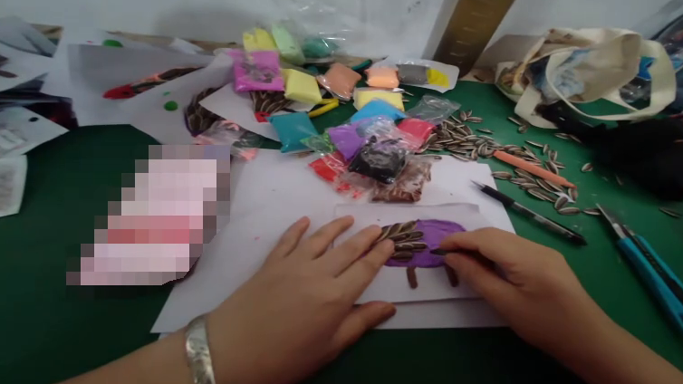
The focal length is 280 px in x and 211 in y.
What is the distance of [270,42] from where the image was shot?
35.1 centimetres

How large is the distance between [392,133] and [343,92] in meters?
0.120

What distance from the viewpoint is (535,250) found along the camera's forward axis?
0.630 ft

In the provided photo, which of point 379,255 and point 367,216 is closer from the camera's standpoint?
point 379,255

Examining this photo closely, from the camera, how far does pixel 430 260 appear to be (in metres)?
0.264

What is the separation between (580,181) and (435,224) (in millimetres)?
228

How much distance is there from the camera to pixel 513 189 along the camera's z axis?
1.039ft

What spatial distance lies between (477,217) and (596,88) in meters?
0.383

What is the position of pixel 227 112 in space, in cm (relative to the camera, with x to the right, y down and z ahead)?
(-12.8, -11.9, 31.8)

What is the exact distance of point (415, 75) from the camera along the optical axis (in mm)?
391

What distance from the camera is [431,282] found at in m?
0.256

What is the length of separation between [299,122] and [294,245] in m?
0.181

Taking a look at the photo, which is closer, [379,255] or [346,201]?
[379,255]

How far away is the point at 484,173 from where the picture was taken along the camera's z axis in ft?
1.060

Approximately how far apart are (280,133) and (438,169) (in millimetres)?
191

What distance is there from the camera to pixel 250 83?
1.070 feet

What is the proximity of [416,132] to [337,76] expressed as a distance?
0.155 m

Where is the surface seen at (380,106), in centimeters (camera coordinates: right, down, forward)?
(4.8, -14.2, 33.3)

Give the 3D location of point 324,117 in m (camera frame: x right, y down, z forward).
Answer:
(-0.024, -0.135, 0.375)

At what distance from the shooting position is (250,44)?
359 mm
